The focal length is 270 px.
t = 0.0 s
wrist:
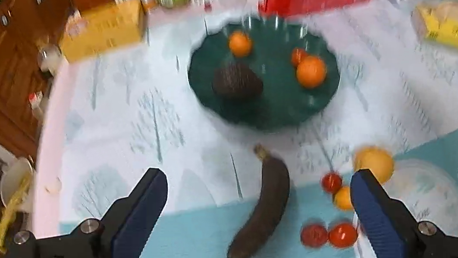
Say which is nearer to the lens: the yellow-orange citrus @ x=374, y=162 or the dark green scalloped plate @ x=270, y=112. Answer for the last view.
The yellow-orange citrus.
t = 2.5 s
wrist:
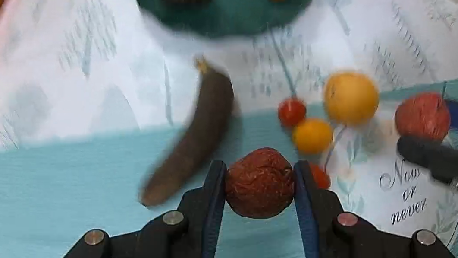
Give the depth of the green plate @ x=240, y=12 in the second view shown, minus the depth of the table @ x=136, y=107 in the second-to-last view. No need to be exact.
-4 inches.
